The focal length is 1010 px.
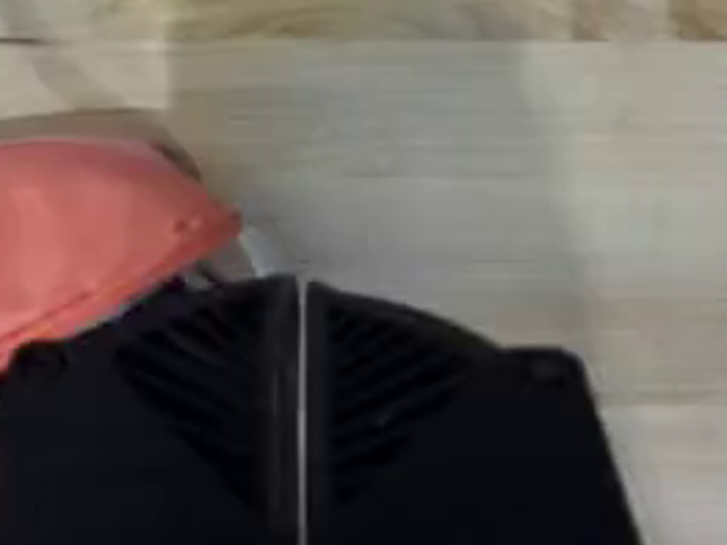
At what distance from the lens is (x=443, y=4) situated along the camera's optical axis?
0.314 metres

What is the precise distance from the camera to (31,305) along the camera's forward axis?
0.251 meters

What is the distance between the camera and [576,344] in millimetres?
373

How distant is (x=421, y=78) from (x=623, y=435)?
0.161 m

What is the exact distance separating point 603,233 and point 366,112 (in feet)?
0.311

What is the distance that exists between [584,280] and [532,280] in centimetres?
1.9

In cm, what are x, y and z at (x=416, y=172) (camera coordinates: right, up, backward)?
(1.7, 3.3, -33.6)

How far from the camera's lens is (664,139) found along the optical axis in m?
0.344

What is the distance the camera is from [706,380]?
0.387 metres

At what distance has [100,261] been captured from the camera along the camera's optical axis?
9.98 inches

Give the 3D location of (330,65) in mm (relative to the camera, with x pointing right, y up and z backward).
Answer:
(-11, 66, -317)

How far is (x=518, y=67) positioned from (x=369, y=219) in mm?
69

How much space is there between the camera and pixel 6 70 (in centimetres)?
30.3

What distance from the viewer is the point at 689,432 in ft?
1.299

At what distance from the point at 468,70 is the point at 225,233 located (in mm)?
106

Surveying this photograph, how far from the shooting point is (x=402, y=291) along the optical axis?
1.160ft

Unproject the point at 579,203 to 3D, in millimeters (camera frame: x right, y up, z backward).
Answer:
(72, 24, -349)

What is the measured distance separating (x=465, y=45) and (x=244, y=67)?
2.77 inches
